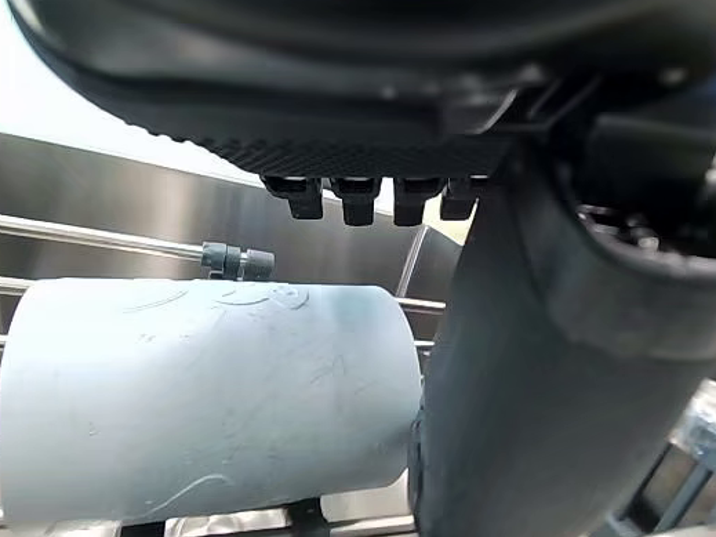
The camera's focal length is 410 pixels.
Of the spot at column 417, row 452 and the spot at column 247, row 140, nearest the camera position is the spot at column 247, row 140.
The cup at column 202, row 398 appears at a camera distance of 10.9 cm.
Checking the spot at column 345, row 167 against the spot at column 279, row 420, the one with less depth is the spot at column 345, row 167.
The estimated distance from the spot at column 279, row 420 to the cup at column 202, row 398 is 2.2 cm.
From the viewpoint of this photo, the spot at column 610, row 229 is 4.7 cm away.
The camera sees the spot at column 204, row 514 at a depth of 11.6 cm.
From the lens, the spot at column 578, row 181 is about 5.0 cm away.
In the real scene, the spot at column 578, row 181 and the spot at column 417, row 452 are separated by 7.5 cm, point to point.
